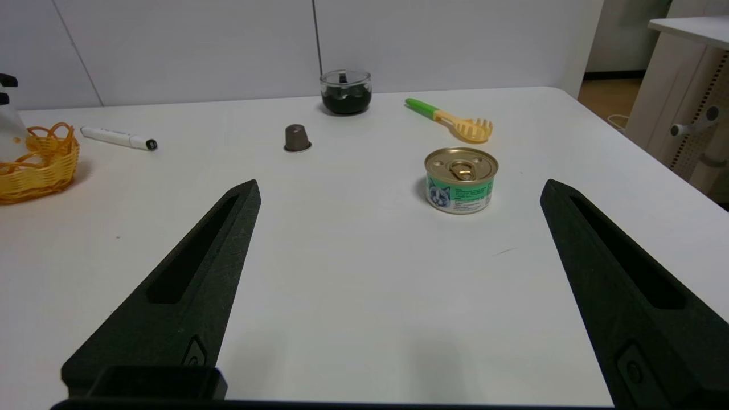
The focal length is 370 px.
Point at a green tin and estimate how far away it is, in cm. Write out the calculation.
Pixel: (461, 180)
Edge pixels: (425, 180), (494, 180)
Apparent size = 494 − 425 = 69 px
True size ≈ 6.1 cm
Distance from the camera = focal length × true size ÷ apparent size = 370 × 6.1 ÷ 69 = 32.7 cm
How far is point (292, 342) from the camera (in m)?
0.24
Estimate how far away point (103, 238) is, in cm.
34.0
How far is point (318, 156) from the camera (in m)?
0.45
